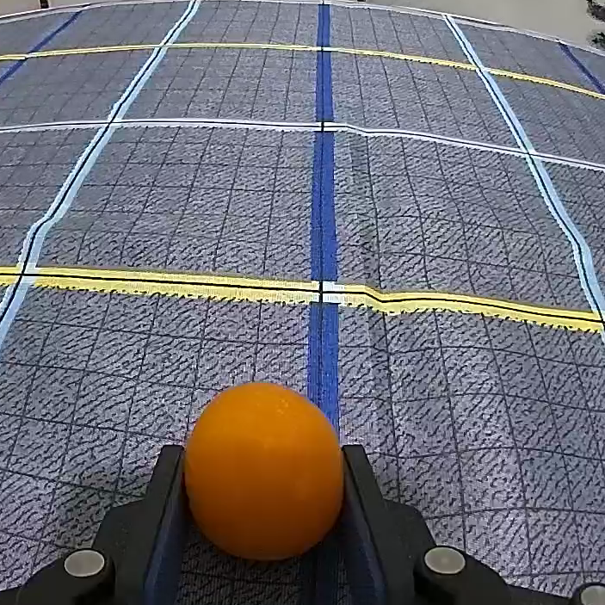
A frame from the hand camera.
Is the smooth orange fruit at [264, 463] more than 5 cm in width?
no
the depth at the smooth orange fruit at [264, 463]? Roughly is fine.
10 cm
